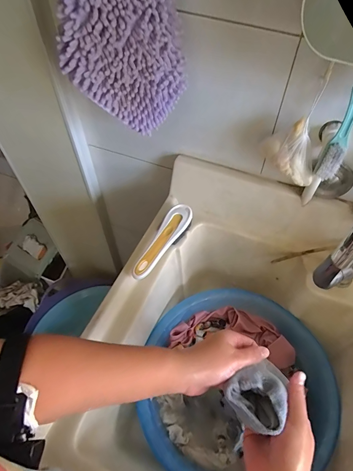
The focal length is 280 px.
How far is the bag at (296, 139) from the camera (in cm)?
45.8
